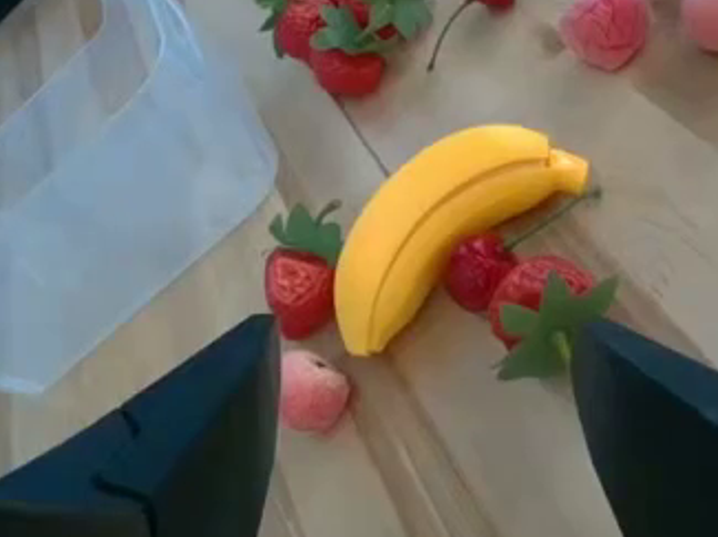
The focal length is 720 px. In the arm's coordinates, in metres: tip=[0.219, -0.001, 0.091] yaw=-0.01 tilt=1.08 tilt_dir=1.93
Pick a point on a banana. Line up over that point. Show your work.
Banana: pixel (434, 235)
Going straight down, the gripper lands at: (651, 497)
Error right in the picture ≈ -0.045 m
Error up in the picture ≈ 0.082 m
Picture right, in the arm's axes = (cos(yaw), sin(yaw)) = (cos(-0.01), sin(-0.01)) = (1.000, -0.010)
Picture up, in the arm's axes = (-sin(yaw), cos(yaw)) = (0.010, 1.000)
Move = error right × picture right + error up × picture up = -0.045 × (1.000, -0.010) + 0.082 × (0.010, 1.000) = (-0.044, 0.082) m
Target = tip + move = (0.219, -0.001) + (-0.044, 0.082) = (0.175, 0.081) m
Distance to move = √((-0.044)² + 0.082²) = 0.093 m
Already lined up (within 0.02 m)? 0.093 ≥ 0.02, so no
